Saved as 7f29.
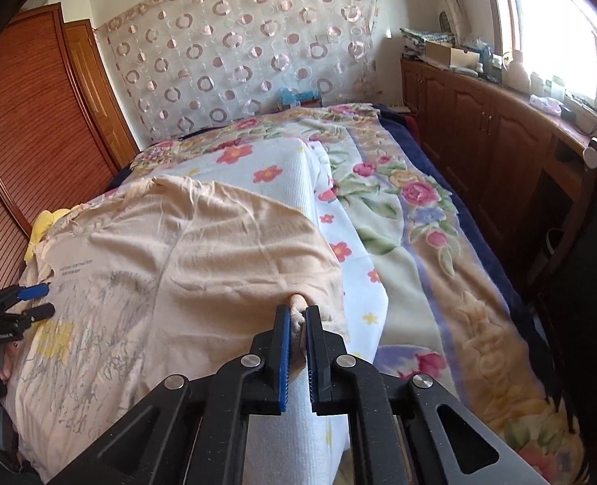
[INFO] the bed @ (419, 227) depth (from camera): 21 inches
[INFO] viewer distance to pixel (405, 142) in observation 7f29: 33 inches
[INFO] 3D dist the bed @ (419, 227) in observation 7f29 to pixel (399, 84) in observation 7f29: 66 inches
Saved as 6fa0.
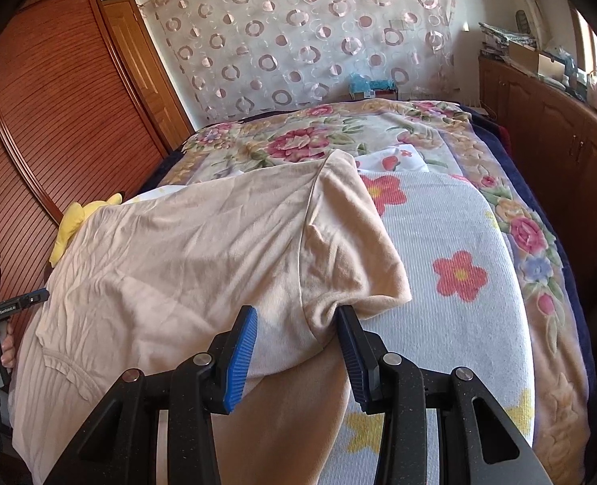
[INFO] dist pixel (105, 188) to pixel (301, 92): 58 inches
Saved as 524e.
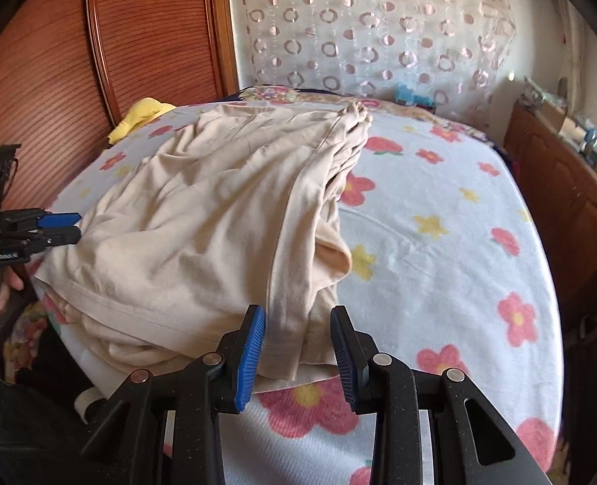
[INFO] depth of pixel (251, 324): 4 inches
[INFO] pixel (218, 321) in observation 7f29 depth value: 6 inches
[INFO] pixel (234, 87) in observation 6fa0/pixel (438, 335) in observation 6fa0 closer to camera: pixel (438, 335) in observation 6fa0
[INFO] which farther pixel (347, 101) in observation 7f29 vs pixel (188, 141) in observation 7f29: pixel (347, 101) in observation 7f29
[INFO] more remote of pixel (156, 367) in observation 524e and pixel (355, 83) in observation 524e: pixel (355, 83) in observation 524e
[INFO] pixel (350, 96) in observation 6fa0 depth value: 63 inches
